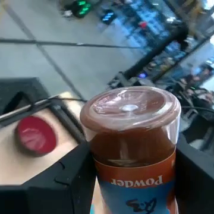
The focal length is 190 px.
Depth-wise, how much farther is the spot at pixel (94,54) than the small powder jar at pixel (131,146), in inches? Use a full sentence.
The distance from the camera to the spot at pixel (94,54) exceeds that to the small powder jar at pixel (131,146) by 150.9 inches.
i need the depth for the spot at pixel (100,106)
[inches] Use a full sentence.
The spot at pixel (100,106) has a depth from the camera of 3.5 inches.
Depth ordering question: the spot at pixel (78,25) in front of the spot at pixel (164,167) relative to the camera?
No
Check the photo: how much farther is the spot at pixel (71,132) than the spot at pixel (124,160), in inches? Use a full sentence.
The front-to-back separation from the spot at pixel (124,160) back to the spot at pixel (71,132) is 23.9 inches.
